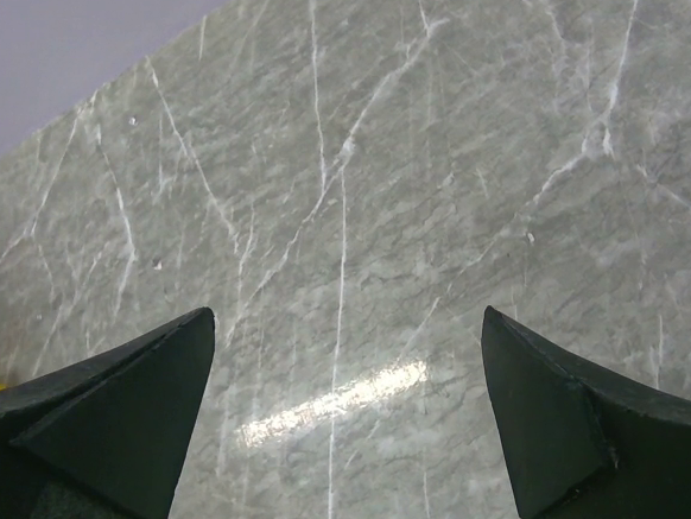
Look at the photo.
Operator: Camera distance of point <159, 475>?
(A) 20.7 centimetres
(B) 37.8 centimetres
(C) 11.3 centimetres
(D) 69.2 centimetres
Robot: C
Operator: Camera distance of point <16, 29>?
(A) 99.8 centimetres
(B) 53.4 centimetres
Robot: B
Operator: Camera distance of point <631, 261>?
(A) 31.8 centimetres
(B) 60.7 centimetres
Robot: A
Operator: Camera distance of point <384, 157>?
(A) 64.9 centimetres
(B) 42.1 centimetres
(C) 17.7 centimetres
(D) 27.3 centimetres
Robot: B
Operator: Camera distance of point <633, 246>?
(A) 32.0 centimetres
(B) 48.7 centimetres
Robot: A
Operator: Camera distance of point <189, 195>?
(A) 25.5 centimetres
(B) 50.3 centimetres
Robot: B
